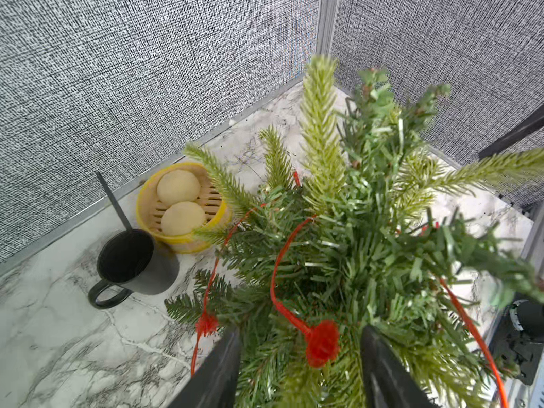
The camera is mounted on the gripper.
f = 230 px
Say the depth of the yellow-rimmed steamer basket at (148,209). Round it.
about 46 cm
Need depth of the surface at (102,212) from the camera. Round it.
about 51 cm
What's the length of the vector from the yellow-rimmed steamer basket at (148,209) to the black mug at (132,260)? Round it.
about 9 cm
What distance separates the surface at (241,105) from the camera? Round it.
about 65 cm
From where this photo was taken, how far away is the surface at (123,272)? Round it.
about 39 cm
